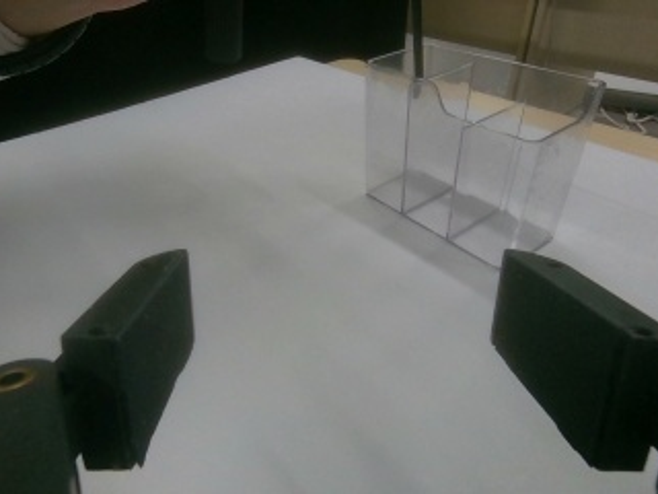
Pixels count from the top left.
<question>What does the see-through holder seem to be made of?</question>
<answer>It seems to be made of clear plastic.</answer>
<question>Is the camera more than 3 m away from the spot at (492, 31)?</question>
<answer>no</answer>
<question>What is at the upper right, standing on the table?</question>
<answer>A clear divided organizer</answer>
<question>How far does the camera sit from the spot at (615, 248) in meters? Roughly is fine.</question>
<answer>0.30 m</answer>
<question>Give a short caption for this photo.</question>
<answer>A robot gripper's dark fingers reach over a white table with a clear compartment holder on it.</answer>
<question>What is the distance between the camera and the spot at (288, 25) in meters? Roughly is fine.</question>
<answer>1.04 m</answer>
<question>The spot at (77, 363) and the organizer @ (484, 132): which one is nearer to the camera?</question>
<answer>the spot at (77, 363)</answer>
